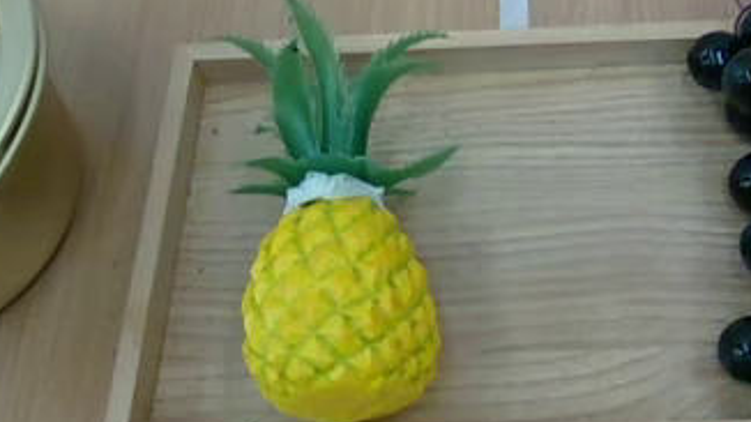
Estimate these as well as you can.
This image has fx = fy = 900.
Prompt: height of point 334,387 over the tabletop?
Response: Its height is 2.2 inches.

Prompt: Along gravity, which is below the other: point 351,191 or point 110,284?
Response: Point 110,284 is lower.

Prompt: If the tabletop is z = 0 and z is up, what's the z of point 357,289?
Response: Its height is 2.5 inches.

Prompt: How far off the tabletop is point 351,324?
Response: It's 2.5 inches up.

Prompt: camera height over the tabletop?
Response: It's 11.4 inches up.

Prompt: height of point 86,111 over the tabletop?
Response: Its height is 0.0 inches.

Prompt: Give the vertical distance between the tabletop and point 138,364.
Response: It's 0.9 inches up.

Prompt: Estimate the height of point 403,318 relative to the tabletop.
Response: Its height is 2.2 inches.

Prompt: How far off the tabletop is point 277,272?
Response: It's 2.4 inches up.

